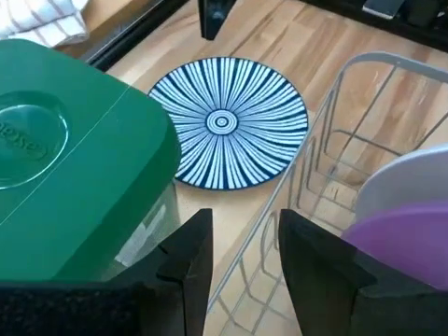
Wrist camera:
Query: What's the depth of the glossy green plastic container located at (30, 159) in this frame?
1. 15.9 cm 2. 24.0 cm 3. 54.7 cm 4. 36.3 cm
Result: 1. 15.9 cm
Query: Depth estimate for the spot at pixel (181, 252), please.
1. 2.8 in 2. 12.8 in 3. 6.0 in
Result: 1. 2.8 in
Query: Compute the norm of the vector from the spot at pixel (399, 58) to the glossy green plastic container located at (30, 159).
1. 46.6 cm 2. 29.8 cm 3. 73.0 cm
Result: 2. 29.8 cm
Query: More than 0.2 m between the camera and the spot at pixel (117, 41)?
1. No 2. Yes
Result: 2. Yes
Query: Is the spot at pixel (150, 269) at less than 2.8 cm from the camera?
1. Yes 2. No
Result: 2. No
